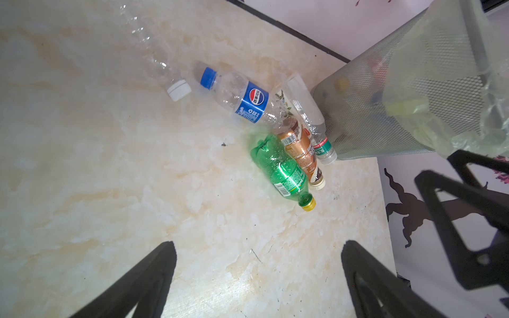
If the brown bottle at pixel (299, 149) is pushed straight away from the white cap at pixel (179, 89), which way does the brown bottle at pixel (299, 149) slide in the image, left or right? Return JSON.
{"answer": "right"}
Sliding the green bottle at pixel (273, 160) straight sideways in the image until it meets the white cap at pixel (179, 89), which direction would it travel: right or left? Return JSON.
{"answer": "left"}
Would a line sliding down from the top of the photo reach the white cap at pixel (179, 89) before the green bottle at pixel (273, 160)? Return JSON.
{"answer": "yes"}
